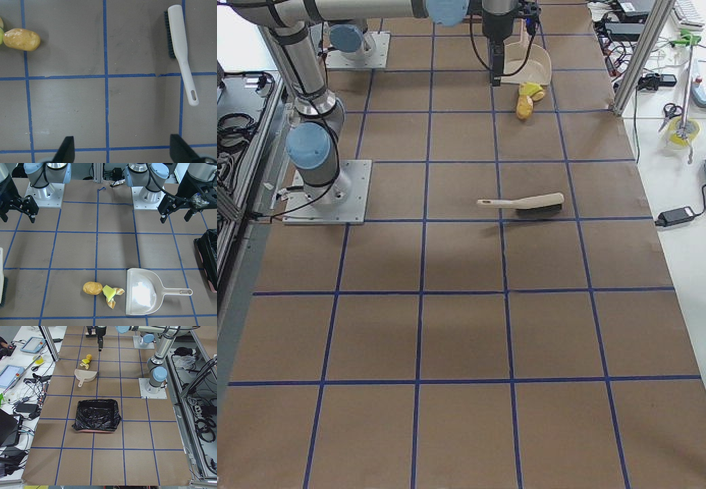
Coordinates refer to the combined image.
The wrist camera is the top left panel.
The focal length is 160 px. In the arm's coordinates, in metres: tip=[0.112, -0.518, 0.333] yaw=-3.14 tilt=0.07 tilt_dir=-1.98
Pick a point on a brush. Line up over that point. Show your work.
Brush: at (180, 37)
Where the gripper would land: (111, 96)
Gap right in the picture ≈ 0.189 m
Gap up in the picture ≈ 0.164 m
Picture right, in the arm's axes = (cos(yaw), sin(yaw)) = (cos(-3.14), sin(-3.14)) = (-1.000, -0.002)
Picture up, in the arm's axes = (-sin(yaw), cos(yaw)) = (0.002, -1.000)
Move = gap right * picture right + gap up * picture up = 0.189 * (-1.000, -0.002) + 0.164 * (0.002, -1.000) = (-0.189, -0.164) m
Goal = tip + move = (0.112, -0.518) + (-0.189, -0.164) = (-0.077, -0.682) m
Length of the move = sqrt((-0.189)^2 + (-0.164)^2) = 0.250 m
Lined up already (within 0.02 m)? 0.250 >= 0.02, so no
